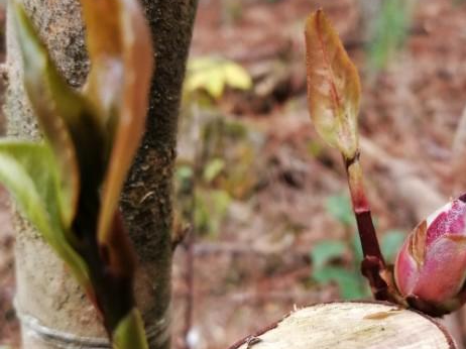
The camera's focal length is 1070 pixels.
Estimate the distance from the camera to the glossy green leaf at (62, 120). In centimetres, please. About 13.7 cm
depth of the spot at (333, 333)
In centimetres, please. About 19.1 cm
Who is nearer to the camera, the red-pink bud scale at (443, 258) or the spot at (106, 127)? The spot at (106, 127)
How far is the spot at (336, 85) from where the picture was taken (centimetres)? About 19.8 cm
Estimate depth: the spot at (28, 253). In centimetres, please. About 20.9 cm
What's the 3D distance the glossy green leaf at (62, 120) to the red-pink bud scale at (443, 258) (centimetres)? About 7.7 cm
